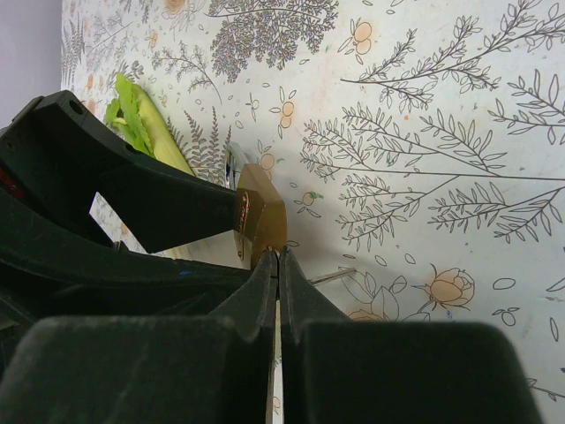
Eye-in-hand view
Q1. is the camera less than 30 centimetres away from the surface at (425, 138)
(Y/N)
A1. Y.

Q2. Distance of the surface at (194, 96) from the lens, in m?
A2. 0.289

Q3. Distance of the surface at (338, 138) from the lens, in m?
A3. 0.191

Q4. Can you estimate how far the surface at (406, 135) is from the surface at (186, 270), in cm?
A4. 11.7

